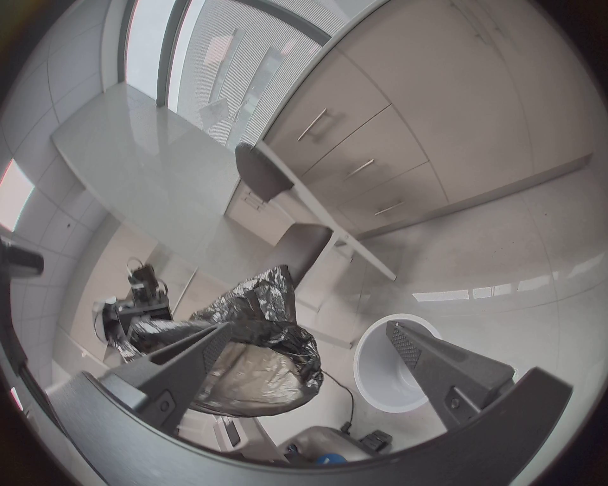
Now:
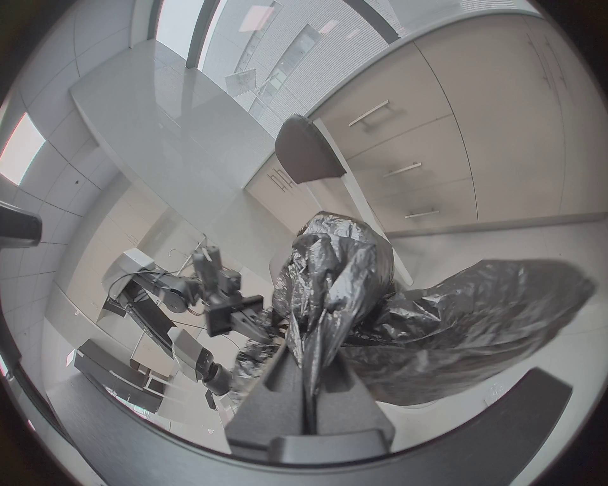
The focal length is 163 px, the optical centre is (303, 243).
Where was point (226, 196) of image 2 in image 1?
[209, 224]
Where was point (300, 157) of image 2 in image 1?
[257, 178]
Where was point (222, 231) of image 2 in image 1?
[209, 258]
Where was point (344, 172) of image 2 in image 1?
[292, 184]
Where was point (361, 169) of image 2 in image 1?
[322, 177]
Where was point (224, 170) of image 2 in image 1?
[204, 200]
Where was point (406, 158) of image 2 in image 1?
[359, 158]
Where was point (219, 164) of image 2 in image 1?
[198, 194]
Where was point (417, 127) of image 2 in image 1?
[360, 126]
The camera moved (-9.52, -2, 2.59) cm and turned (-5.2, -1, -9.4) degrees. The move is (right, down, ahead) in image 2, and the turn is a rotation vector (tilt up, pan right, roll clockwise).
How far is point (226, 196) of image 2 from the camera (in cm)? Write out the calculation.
Same point in image 1: (209, 224)
Lens distortion: too large to triangulate
Depth ≈ 108.4 cm
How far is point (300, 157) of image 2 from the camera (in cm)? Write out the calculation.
Same point in image 1: (257, 178)
Lens distortion: too large to triangulate
Depth ≈ 46.9 cm
